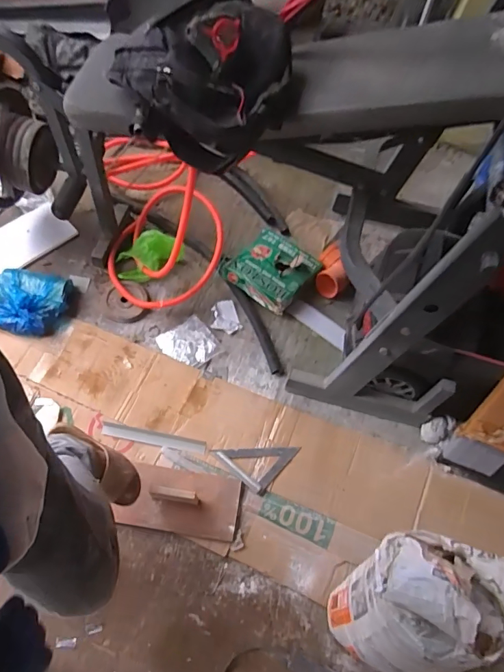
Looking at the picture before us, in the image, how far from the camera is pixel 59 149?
1.353 m

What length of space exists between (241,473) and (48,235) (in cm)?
116.0

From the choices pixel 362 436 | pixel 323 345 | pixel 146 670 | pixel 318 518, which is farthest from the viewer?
pixel 323 345

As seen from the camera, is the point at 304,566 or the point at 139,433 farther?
the point at 139,433

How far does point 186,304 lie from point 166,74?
0.721 m

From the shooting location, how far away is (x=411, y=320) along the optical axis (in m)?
0.997

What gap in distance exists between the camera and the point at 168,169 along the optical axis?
1.873 metres

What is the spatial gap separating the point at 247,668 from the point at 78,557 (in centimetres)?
80.8

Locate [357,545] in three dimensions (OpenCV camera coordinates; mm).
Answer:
(286, 606, 1171)

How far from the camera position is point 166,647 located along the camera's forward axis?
953mm

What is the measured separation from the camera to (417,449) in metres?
1.338

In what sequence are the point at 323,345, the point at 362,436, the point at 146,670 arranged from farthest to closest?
1. the point at 323,345
2. the point at 362,436
3. the point at 146,670

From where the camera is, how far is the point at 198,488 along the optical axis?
1164 millimetres

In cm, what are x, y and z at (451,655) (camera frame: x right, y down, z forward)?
(32.7, 54.0, 68.6)

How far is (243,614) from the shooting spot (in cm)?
101.8

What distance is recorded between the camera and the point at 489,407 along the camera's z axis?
46.39 inches

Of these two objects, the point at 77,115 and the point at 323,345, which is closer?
the point at 77,115

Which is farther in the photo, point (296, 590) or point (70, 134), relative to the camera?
point (70, 134)

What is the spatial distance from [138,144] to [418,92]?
127.2cm

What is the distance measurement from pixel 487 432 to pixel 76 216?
1570 millimetres

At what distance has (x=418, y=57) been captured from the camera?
1.069 metres

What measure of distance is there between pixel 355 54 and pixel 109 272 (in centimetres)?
91.2

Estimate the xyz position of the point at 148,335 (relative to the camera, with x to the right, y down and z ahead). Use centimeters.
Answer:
(-36.8, 1.5, 142.9)
